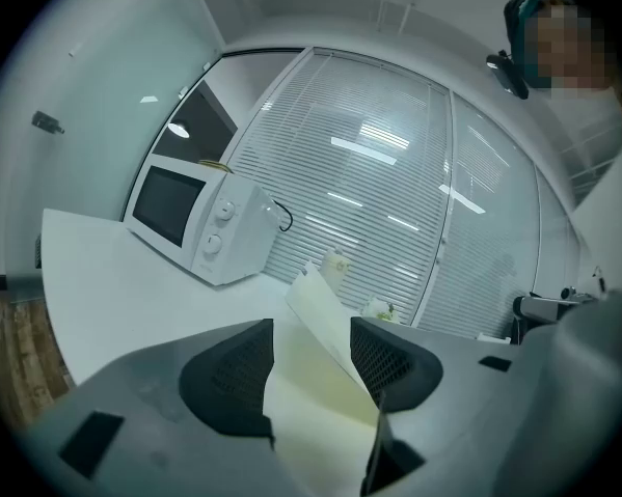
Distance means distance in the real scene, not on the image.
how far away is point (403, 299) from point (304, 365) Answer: Roughly 58.5 centimeters.
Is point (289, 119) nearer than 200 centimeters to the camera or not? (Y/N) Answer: Y
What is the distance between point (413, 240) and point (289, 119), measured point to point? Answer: Roughly 86.0 centimeters in a straight line.
